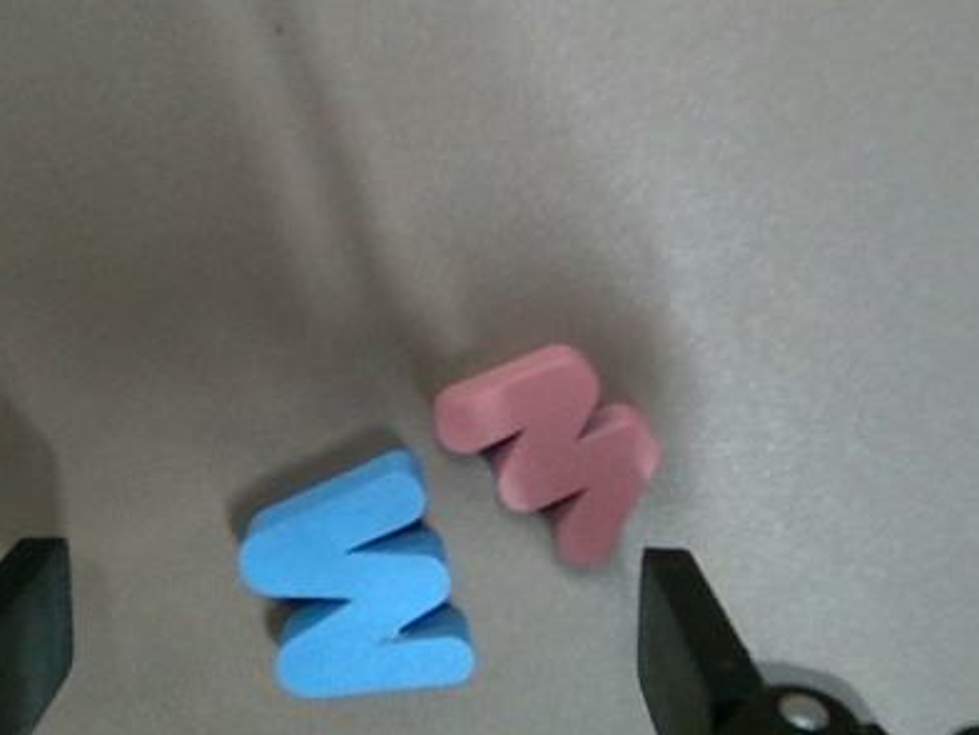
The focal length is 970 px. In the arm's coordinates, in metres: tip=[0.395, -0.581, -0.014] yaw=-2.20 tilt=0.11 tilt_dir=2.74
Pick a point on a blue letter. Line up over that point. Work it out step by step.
Blue letter: pixel (357, 584)
Going straight down, the gripper lands at: (358, 595)
Error right in the picture ≈ 0.001 m
Error up in the picture ≈ 0.011 m
Picture right, in the arm's axes = (cos(yaw), sin(yaw)) = (cos(-2.20), sin(-2.20)) = (-0.589, -0.808)
Picture up, in the arm's axes = (-sin(yaw), cos(yaw)) = (0.808, -0.589)
Move = error right * picture right + error up * picture up = 0.001 * (-0.589, -0.808) + 0.011 * (0.808, -0.589) = (0.008, -0.007) m
New position = tip + move = (0.395, -0.581) + (0.008, -0.007) = (0.403, -0.588) m
Length of the move = sqrt(0.008^2 + (-0.007)^2) = 0.011 m
Lined up before moving (within 0.02 m)? 0.011 < 0.02, so yes
